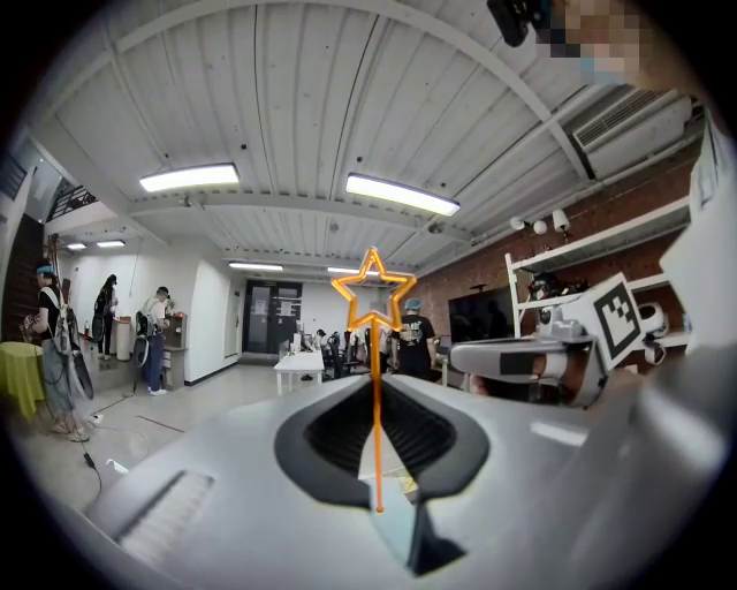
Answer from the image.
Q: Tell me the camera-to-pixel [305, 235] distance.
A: Approximately 299 centimeters
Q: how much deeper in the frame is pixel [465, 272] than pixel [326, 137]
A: Approximately 174 centimeters
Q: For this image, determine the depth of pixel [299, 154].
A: Approximately 138 centimeters
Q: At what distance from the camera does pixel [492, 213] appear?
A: Approximately 219 centimeters
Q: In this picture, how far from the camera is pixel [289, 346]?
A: Approximately 279 centimeters
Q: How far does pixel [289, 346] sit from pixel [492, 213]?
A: Approximately 395 centimeters
